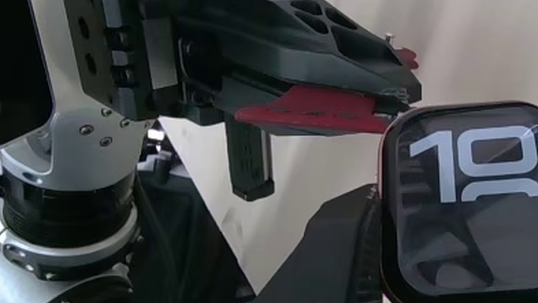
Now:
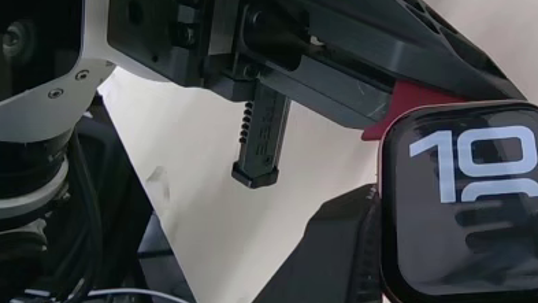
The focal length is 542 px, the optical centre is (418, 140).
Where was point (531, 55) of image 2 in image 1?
out of view
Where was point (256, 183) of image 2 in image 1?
moved
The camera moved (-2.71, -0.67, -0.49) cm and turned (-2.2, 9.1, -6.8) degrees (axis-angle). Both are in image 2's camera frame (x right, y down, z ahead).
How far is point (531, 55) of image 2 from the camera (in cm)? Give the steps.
In image 1: out of view, so can't triangulate
Depth ≈ 21.7 cm
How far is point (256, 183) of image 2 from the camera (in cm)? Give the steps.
In image 1: it moved, so can't triangulate
Depth ≈ 17.7 cm
